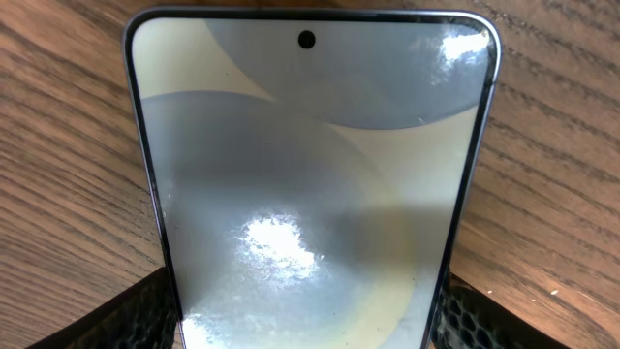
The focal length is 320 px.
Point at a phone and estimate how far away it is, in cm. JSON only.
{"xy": [311, 110], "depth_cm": 6.3}
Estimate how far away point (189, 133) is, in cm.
6.6
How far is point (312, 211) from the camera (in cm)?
7.2
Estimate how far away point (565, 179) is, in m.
0.081
